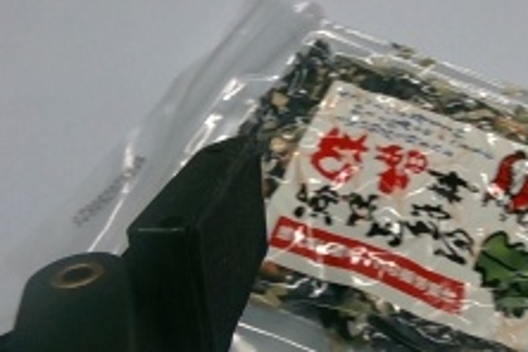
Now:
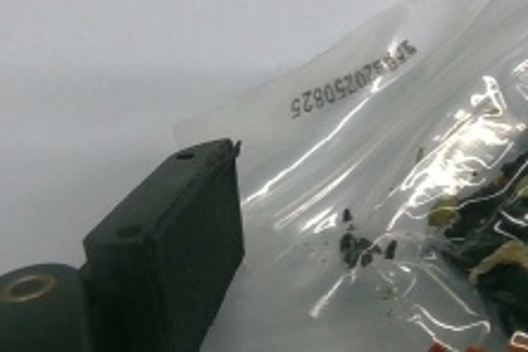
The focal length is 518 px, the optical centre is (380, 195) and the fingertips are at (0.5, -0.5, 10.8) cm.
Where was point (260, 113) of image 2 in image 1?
[57, 232]
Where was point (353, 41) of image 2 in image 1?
[103, 166]
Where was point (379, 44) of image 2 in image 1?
[119, 163]
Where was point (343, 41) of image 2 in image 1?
[97, 168]
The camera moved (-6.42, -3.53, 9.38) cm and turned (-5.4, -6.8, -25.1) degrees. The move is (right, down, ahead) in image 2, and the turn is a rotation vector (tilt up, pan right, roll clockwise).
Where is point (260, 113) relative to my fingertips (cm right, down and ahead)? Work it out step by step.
Match in image 1: (57, 232)
Lens distortion: small
Without the rotation = (57, 232) rotated by (5.4, 6.8, 25.1) degrees = (157, 64)
Parallax in x = 157 - 260 = -103 px
Pixels from centre = 157 - 380 = -223 px
Depth = (focal length · move right - pixels from centre · move ahead) / parallax = (518 · (-6.42) - (-223) · 9.38) / (-103) = (-3325.56 - (-2091.74)) / (-103) = -1233.82 / (-103) = 12.0 cm
Right of the camera = (x - centre x) · depth / focal length = (260 - 380) · 12.0 / 518 = -2.8 cm
Down from the camera = (y - centre y) · depth / focal length = (113 - 195) · 12.0 / 518 = -1.9 cm
Offset = (right, down, depth) - fingertips = (-2.8, -1.9, 12.0) - (0.5, -0.5, 10.8) = (-3.3, -1.4, 1.2) cm
Between the fingers? no
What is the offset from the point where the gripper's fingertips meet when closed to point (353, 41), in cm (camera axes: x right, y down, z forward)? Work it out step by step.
Match in image 1: (103, 166)
Lens distortion: small
Without the rotation = (103, 166) rotated by (5.4, 6.8, 25.1) degrees = (218, 22)
Parallax in x = 218 - 353 = -135 px
Pixels from centre = 218 - 380 = -162 px
Depth = (focal length · move right - pixels from centre · move ahead) / parallax = (518 · (-6.42) - (-162) · 9.38) / (-135) = (-3325.56 - (-1519.56)) / (-135) = -1806 / (-135) = 13.4 cm
Right of the camera = (x - centre x) · depth / focal length = (353 - 380) · 13.4 / 518 = -0.7 cm
Down from the camera = (y - centre y) · depth / focal length = (41 - 195) · 13.4 / 518 = -4.0 cm
Offset = (right, down, depth) - fingertips = (-0.7, -4.0, 13.4) - (0.5, -0.5, 10.8) = (-1.2, -3.5, 2.6) cm
Between the fingers? no
